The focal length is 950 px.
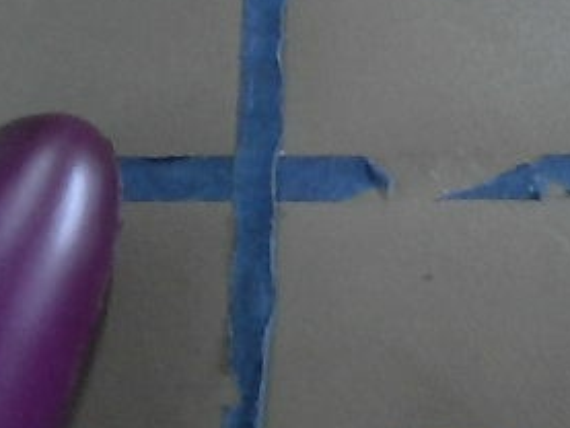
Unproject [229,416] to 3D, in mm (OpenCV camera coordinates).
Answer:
(-11, 40, 191)

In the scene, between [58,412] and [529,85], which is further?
[529,85]

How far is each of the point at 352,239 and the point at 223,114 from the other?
40 mm

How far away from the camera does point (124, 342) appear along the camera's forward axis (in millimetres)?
198

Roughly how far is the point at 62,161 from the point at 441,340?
8.1cm

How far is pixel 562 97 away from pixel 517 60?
13 mm

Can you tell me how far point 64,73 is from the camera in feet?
0.71

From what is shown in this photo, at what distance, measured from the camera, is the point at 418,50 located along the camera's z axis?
0.678 ft

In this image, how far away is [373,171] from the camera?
0.20 m

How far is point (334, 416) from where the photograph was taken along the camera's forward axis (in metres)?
0.19

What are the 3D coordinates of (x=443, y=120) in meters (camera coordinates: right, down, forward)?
(0.034, -0.020, 0.202)

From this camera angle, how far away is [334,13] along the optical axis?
0.21 metres

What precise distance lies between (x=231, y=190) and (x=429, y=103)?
46 millimetres

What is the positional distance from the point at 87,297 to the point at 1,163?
2.9cm

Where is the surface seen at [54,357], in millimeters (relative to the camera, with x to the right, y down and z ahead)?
(-41, 26, 175)

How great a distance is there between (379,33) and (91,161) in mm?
70

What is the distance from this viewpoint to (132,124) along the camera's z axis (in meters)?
0.21

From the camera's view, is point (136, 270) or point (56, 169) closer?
point (56, 169)

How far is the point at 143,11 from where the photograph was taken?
0.717 ft

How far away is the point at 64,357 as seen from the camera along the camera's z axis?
177mm

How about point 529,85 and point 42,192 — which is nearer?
point 42,192
